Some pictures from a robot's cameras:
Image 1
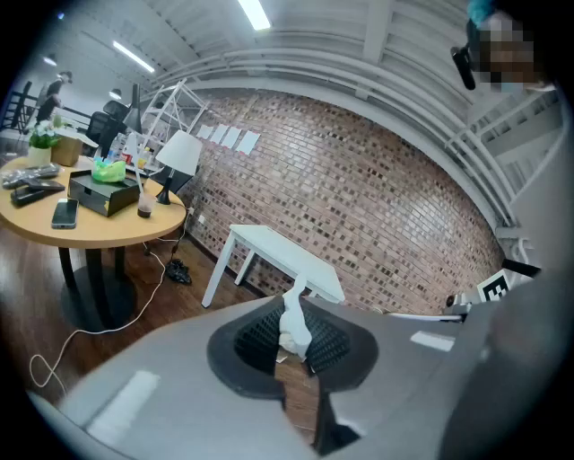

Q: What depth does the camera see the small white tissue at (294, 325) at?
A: 0.3 feet
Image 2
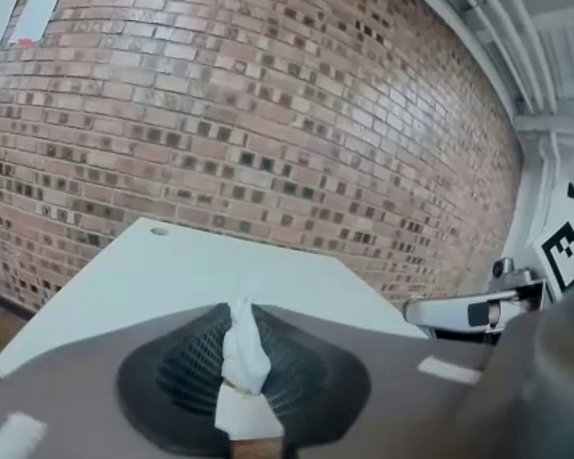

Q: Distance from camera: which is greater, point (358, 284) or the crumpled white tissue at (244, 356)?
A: point (358, 284)
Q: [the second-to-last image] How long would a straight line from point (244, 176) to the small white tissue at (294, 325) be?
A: 5.2 feet
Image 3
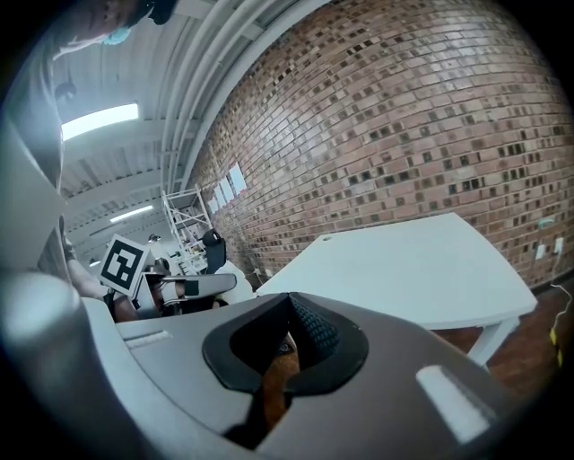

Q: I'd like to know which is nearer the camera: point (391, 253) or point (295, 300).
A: point (295, 300)
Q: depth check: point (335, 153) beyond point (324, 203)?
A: nope
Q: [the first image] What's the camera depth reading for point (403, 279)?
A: 3.6 feet
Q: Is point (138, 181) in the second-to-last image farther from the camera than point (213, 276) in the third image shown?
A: yep
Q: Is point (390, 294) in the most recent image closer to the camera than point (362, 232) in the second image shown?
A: yep
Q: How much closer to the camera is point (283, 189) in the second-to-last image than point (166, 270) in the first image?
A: 0.7 feet
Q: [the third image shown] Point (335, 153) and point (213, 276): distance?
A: 2.7 feet
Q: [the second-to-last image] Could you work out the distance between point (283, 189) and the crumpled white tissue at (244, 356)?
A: 2.2 feet
